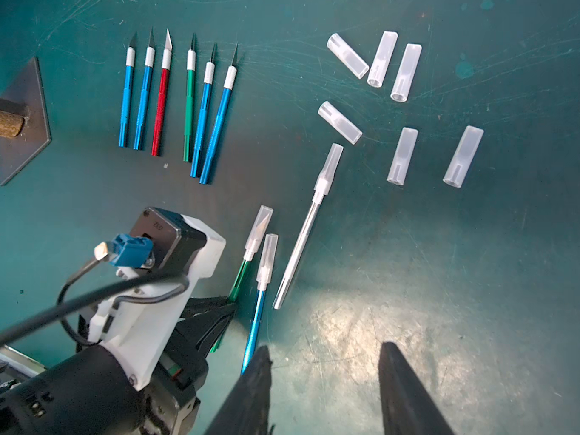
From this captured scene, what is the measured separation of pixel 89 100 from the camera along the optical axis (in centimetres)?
41.0

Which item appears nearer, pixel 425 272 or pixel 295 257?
pixel 425 272

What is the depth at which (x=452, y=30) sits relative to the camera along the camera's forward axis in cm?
19.8

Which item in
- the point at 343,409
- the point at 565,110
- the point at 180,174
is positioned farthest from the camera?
the point at 180,174

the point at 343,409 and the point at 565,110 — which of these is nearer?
the point at 565,110

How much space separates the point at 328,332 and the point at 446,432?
0.19m

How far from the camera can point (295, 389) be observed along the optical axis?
255 mm

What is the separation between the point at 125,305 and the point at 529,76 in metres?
0.30

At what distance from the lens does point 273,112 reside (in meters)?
0.27

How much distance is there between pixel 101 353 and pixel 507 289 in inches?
10.31

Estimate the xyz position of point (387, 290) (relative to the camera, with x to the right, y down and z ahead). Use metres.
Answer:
(0.077, 0.052, 0.219)

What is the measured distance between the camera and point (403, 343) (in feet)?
0.70

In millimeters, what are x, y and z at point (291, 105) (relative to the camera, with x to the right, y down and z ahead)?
(3, -98, 262)

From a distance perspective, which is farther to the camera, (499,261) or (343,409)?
(343,409)

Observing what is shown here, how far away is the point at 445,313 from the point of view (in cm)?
19.9

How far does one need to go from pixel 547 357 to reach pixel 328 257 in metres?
0.16

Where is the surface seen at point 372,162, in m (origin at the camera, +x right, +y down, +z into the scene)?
(0.068, -0.042, 0.226)

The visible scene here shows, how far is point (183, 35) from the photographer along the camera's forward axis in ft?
1.08

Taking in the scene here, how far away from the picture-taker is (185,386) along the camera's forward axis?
20.1 centimetres

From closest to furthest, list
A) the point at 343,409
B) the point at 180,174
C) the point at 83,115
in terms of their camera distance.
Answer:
the point at 343,409
the point at 180,174
the point at 83,115

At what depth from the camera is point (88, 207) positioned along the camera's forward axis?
0.40 meters

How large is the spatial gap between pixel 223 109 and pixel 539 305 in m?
0.30

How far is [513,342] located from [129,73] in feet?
1.51
